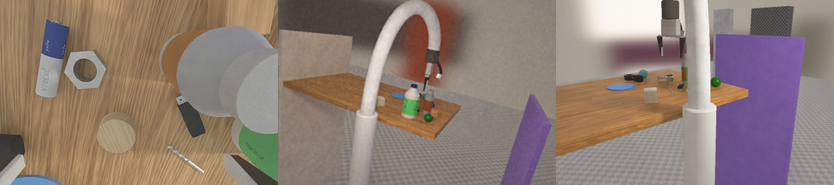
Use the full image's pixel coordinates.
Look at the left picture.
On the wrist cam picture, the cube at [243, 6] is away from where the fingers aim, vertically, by 7.6 centimeters up.
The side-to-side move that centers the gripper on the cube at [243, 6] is 8.3 centimeters to the right.
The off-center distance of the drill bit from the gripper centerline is 7.0 centimeters to the right.
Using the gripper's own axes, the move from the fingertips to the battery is 6.3 centimeters to the left, 4.0 centimeters up and 8.8 centimeters forward.
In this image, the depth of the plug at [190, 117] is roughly 18.3 centimeters.
